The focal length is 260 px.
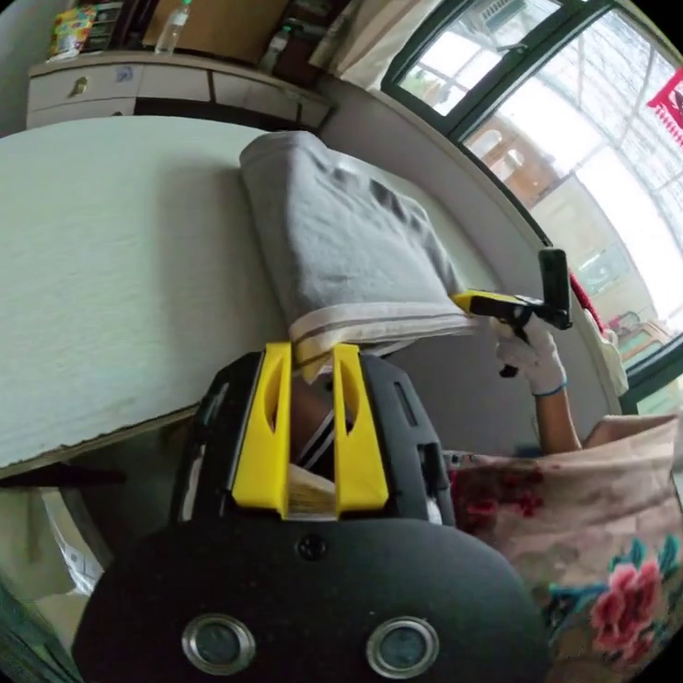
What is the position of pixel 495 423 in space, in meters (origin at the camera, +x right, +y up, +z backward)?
(0.681, -0.354, -0.991)

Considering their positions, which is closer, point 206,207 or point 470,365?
point 206,207

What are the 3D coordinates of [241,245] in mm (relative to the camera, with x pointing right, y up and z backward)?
(-87, 86, -209)

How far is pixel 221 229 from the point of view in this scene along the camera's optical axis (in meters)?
0.205

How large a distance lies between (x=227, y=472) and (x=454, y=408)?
1221mm

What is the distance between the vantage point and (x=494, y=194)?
0.717 metres

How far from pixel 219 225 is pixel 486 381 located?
1084mm

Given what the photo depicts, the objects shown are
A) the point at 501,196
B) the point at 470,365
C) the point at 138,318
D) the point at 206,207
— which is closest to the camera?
the point at 138,318

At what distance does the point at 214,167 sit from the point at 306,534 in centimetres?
35.1

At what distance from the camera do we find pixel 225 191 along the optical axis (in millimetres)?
233

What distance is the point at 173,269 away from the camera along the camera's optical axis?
161 millimetres

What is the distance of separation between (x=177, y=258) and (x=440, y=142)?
3.376 ft

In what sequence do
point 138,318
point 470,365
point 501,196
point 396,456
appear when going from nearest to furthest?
1. point 396,456
2. point 138,318
3. point 501,196
4. point 470,365

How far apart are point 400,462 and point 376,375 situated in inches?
1.47

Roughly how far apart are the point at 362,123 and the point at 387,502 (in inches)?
52.99

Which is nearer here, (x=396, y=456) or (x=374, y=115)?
(x=396, y=456)

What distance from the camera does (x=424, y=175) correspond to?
0.854 m

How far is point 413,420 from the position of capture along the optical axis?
83 millimetres

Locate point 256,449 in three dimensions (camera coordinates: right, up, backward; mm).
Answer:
(-25, -32, -70)

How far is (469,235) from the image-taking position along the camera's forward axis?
0.827 meters

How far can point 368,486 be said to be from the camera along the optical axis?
6.4 centimetres

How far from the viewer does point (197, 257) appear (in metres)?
0.178

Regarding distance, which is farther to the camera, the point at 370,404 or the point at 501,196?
the point at 501,196
